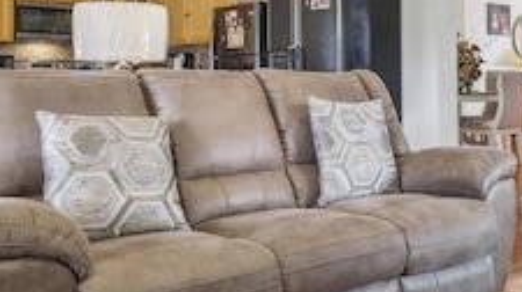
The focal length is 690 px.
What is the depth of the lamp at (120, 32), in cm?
273.6
